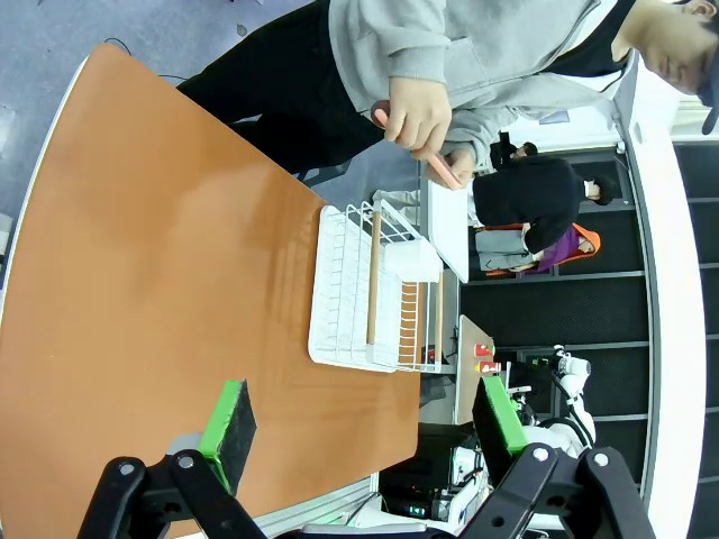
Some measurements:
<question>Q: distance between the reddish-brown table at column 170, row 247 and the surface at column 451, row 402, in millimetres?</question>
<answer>2570 mm</answer>
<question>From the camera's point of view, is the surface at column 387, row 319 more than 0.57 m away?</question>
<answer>yes</answer>
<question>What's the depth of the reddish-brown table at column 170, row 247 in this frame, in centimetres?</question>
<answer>47.6 cm</answer>
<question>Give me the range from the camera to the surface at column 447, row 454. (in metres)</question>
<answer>2.010 m</answer>
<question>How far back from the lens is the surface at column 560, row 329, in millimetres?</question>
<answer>4582 mm</answer>
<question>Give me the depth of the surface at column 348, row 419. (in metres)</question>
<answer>0.844 m</answer>
